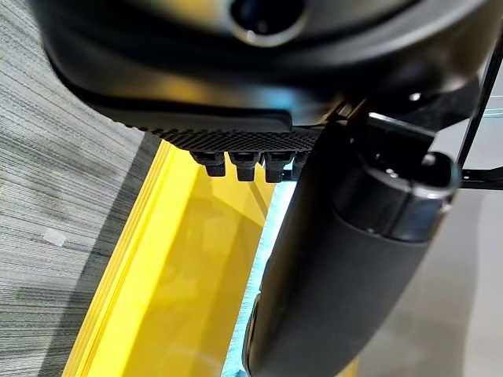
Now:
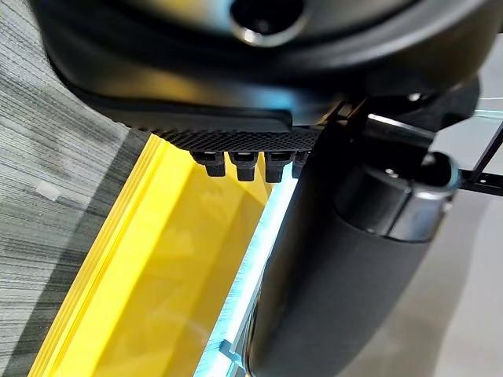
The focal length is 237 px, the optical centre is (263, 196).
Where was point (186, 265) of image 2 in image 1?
[192, 295]
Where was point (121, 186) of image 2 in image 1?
[123, 224]
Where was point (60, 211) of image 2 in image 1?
[68, 255]
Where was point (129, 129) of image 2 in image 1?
[127, 171]
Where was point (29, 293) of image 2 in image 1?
[41, 339]
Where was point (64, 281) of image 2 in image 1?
[73, 324]
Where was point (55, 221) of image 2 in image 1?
[62, 266]
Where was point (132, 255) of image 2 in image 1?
[137, 290]
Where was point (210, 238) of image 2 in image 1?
[212, 265]
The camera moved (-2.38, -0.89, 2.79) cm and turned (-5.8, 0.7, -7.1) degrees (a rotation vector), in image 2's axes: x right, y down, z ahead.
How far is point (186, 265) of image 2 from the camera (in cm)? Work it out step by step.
In image 1: (192, 295)
Lens distortion: small
With the camera's turn undone = (192, 295) rotated by (5.8, -0.7, 7.1) degrees = (181, 259)
Shift in y = 259 - 265 = -6 px, too small to triangulate
Depth ≈ 64.6 cm
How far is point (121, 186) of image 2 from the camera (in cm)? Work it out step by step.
In image 1: (123, 224)
Lens distortion: small
With the camera's turn undone = (123, 224) rotated by (5.8, -0.7, 7.1) degrees = (119, 182)
Shift in y = 182 - 186 = -4 px, too small to triangulate
Depth ≈ 60.5 cm
